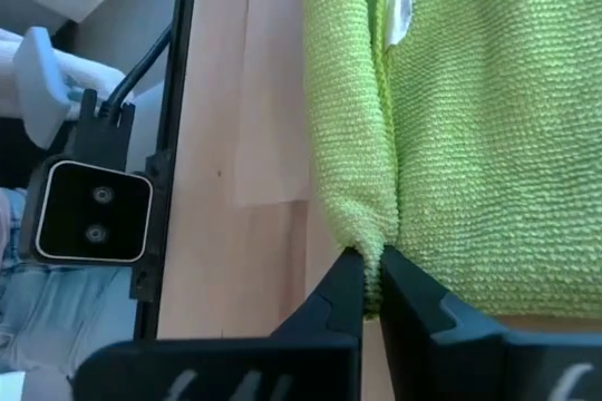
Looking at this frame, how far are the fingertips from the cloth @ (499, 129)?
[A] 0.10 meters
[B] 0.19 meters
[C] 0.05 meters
C

